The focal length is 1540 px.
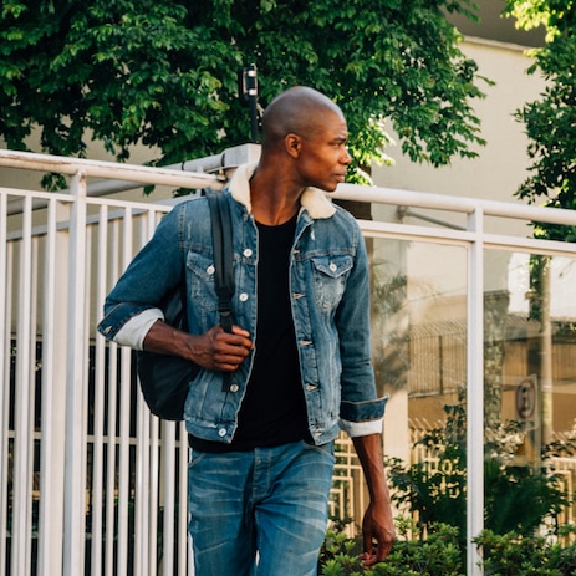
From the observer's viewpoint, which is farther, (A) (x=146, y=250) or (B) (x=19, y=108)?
(B) (x=19, y=108)

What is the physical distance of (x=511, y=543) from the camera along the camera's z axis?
6.62m

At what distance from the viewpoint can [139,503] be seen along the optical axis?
231 inches

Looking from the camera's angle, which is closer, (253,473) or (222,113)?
(253,473)

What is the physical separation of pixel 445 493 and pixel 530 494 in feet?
1.52

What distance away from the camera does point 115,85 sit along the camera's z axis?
1422cm

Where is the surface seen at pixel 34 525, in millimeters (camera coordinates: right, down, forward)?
(-1017, 952, 6191)

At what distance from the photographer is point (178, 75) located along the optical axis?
14.1m

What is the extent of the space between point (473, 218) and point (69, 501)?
7.47 feet

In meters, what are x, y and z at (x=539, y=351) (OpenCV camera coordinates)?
(1.16, 0.29, 7.10)

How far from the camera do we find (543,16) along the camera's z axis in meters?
16.2

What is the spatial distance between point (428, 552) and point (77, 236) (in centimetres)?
197

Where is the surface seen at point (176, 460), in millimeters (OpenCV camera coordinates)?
(-441, 680, 6069)

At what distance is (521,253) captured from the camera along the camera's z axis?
7.13 m

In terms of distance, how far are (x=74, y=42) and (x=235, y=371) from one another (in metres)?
10.7

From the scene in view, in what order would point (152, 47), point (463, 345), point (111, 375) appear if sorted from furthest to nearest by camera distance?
1. point (152, 47)
2. point (463, 345)
3. point (111, 375)

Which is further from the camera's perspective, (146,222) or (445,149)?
(445,149)

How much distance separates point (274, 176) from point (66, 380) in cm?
210

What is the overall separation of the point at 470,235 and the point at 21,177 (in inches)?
482

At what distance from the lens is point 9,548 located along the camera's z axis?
652cm

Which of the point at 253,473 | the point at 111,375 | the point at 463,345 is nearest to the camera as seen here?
the point at 253,473

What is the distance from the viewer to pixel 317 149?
3817 mm

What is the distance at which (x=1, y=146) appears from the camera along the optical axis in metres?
17.6
